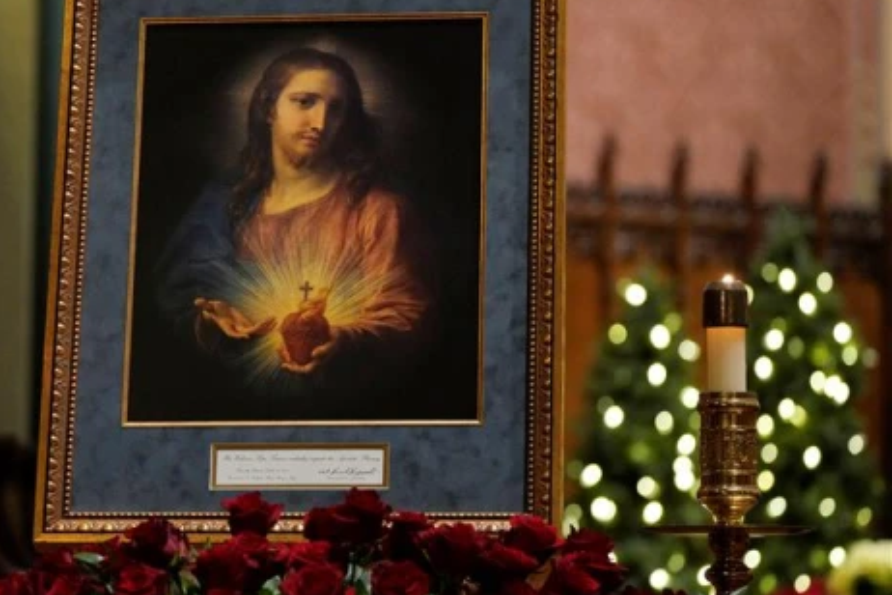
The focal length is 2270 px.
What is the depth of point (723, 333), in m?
2.342
